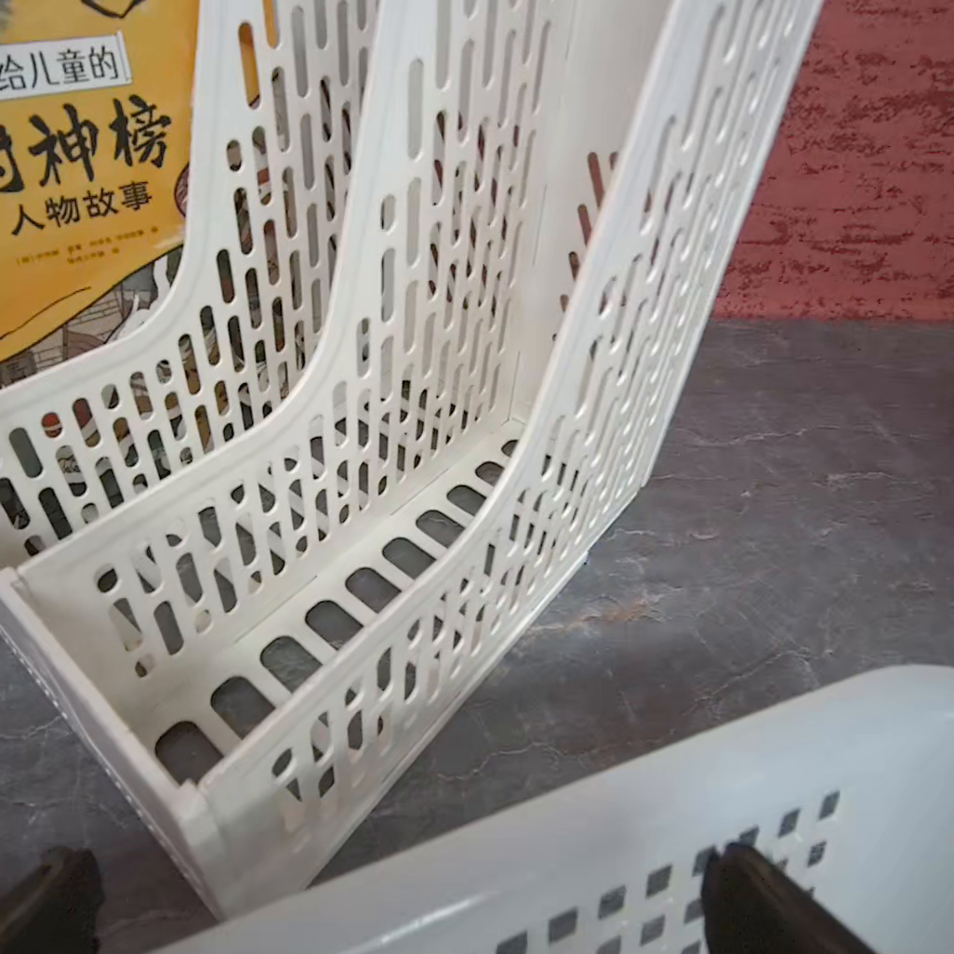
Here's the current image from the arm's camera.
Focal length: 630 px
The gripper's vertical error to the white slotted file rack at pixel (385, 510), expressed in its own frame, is 4.0 centimeters down.
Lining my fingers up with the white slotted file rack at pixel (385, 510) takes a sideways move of 0.7 centimeters left.
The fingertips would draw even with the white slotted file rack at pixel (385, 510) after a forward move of 20.1 centimeters.
